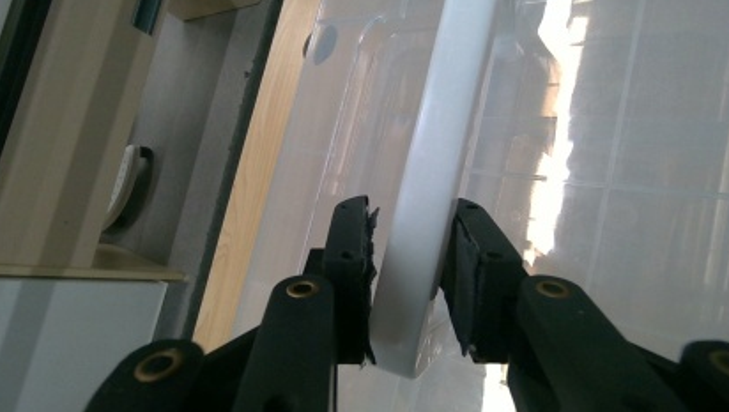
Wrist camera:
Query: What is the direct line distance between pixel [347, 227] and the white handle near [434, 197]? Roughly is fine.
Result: 2 cm
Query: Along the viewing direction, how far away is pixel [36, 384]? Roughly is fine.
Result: 110 cm
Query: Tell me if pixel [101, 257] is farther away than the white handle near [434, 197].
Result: yes
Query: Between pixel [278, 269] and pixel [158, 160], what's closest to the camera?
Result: pixel [278, 269]
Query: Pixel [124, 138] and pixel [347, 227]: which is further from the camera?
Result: pixel [124, 138]
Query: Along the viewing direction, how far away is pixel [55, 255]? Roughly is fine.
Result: 112 cm
